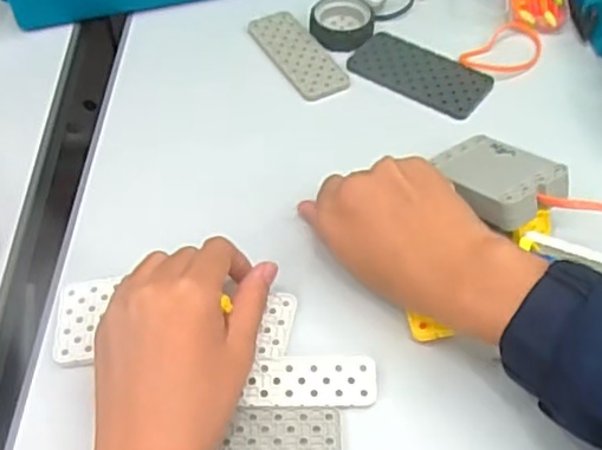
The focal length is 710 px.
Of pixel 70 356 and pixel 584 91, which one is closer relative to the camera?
pixel 70 356

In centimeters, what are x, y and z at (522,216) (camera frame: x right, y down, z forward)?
(12.4, -0.5, 40.1)

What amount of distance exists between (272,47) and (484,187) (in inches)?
8.40

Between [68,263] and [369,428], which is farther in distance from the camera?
[68,263]

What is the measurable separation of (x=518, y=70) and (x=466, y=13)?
76 millimetres

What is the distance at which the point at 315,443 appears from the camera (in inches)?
13.65

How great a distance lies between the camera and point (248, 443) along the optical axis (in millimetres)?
346

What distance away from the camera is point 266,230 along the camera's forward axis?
0.45 meters

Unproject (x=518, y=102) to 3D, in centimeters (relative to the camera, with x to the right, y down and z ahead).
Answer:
(15.3, -8.7, 50.4)

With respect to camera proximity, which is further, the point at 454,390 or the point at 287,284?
the point at 287,284

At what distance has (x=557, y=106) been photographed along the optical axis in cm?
50.4

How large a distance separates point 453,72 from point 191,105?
0.622 feet

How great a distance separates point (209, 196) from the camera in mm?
465

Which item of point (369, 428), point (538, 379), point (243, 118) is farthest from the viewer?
point (243, 118)

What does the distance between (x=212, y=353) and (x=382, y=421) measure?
0.314 ft

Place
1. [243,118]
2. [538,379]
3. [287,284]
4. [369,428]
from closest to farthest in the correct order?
[538,379] → [369,428] → [287,284] → [243,118]

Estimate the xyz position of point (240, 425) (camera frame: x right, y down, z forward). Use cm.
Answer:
(-3.0, 9.9, 35.2)

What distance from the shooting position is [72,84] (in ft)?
1.76

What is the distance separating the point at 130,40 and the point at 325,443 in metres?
0.35

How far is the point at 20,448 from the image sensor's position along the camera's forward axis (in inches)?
13.90

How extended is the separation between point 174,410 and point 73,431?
0.09 meters

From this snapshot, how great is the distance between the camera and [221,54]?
20.94 inches

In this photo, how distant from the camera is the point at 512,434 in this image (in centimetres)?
35.2
